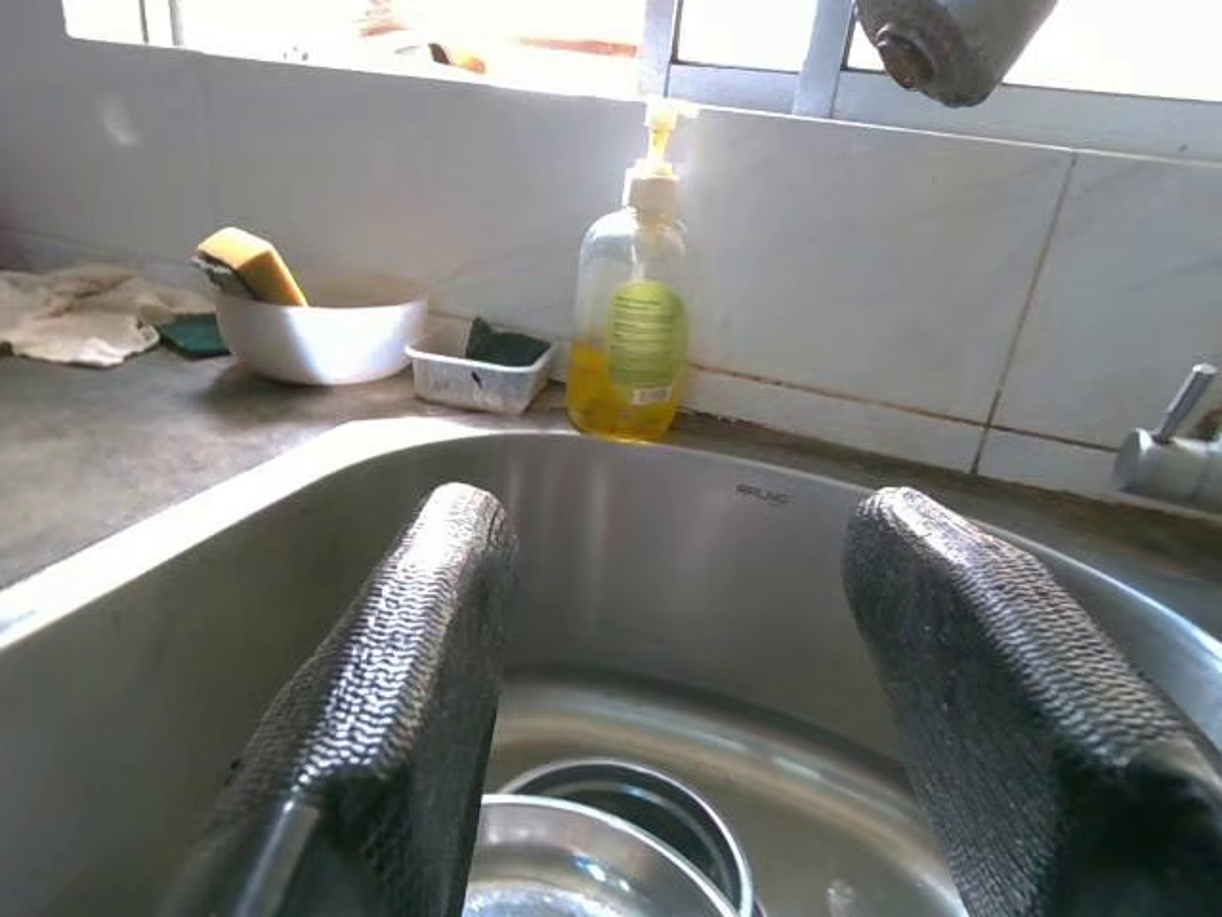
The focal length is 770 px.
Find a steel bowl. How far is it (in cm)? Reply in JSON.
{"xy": [554, 858], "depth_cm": 36.4}
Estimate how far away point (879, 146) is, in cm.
43.7
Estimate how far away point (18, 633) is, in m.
0.247
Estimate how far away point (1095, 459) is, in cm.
45.3
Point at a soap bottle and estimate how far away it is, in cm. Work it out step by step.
Location: (634, 272)
Edges: (620, 438), (653, 101)
Apparent size = sqrt((653 - 620)**2 + (438 - 101)**2) = 339 px
Physical size ~ 19.0 cm
Depth = focal length * physical size / apparent size = 770 * 19.0 / 339 = 43.2 cm
